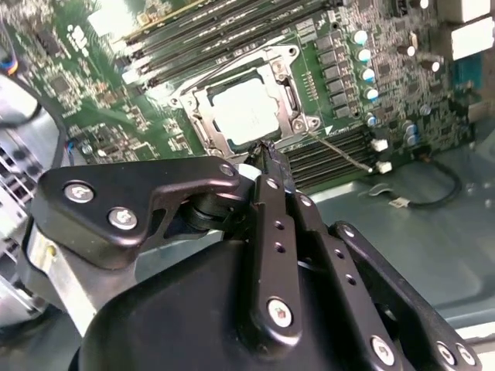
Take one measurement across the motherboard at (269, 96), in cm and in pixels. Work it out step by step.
Real size ≈ 32.1 cm
Opposite edges: (44, 96), (475, 96)
Apparent size = 475 - 44 = 431 px
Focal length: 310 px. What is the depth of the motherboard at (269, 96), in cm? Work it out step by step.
Distance = focal length * real size / apparent size = 310 * 32.1 / 431 = 23.1 cm
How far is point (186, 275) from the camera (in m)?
0.071
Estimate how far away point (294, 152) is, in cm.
25.2
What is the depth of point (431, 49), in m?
0.211
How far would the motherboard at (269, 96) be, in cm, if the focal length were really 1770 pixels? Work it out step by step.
Distance = focal length * real size / apparent size = 1770 * 32.1 / 431 = 131.8 cm
